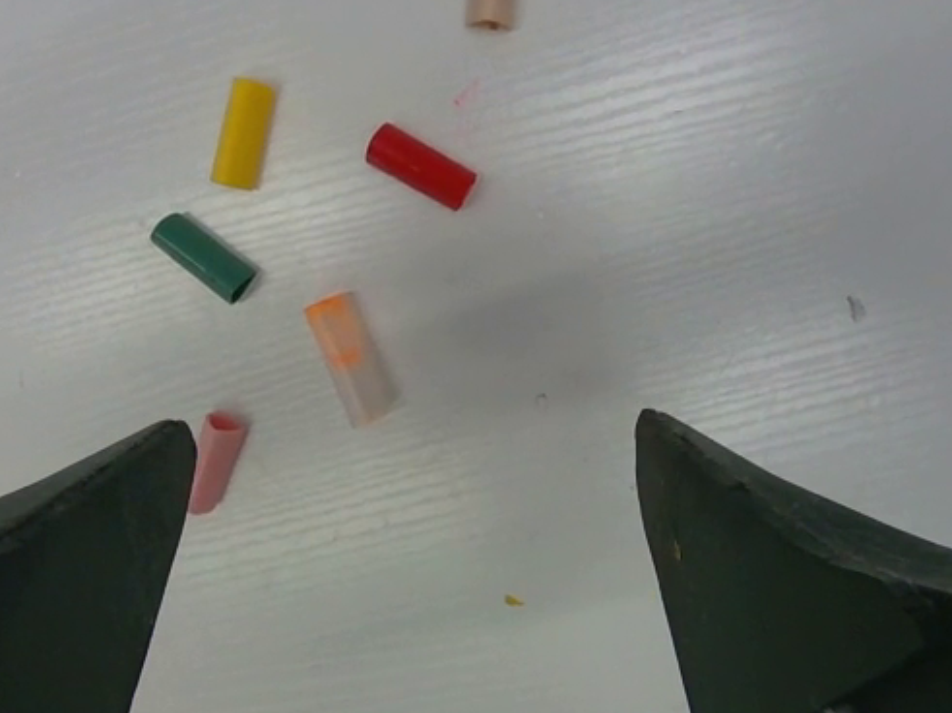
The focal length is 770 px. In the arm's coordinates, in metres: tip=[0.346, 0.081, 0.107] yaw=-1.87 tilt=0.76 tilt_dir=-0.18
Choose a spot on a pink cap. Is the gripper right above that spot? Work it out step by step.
Pink cap: pixel (222, 442)
Going straight down, the gripper lands at: (451, 371)
Offset right in the picture ≈ -0.069 m
Offset up in the picture ≈ -0.021 m
Picture right, in the arm's axes = (cos(yaw), sin(yaw)) = (cos(-1.87), sin(-1.87)) = (-0.295, -0.956)
Picture up, in the arm's axes = (-sin(yaw), cos(yaw)) = (0.956, -0.295)
Move = offset right × picture right + offset up × picture up = -0.069 × (-0.295, -0.956) + (-0.021) × (0.956, -0.295) = (0.000, 0.072) m
Target = tip + move = (0.346, 0.081) + (0.000, 0.072) = (0.346, 0.153) m
Distance to move = √(0.000² + 0.072²) = 0.072 m
Lined up (within 0.02 m)? 0.072 ≥ 0.02, so no
